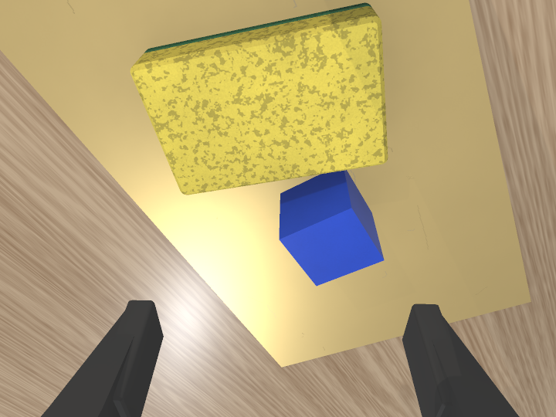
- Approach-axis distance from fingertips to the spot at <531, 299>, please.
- 0.145 metres
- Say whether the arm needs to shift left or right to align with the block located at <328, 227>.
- Right
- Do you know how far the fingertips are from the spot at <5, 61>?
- 0.204 metres
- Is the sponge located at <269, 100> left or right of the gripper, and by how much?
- 0.007 metres to the left
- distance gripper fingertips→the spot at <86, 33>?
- 0.174 metres
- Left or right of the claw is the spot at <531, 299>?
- Right
